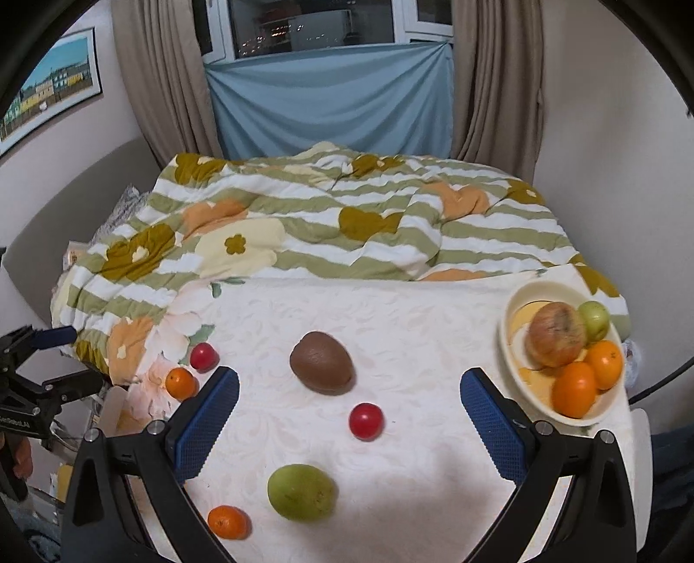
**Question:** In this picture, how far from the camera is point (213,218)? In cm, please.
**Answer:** roughly 79.1 cm

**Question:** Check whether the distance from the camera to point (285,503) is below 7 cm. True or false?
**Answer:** false

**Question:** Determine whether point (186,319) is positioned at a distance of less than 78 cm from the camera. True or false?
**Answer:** true

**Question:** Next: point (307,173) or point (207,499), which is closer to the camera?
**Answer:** point (207,499)

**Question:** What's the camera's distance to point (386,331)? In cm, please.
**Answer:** roughly 30.0 cm

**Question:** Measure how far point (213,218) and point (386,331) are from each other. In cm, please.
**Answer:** roughly 76.1 cm

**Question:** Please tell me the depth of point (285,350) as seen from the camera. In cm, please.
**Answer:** roughly 29.3 cm

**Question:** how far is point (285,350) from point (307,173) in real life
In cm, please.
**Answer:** roughly 84.0 cm

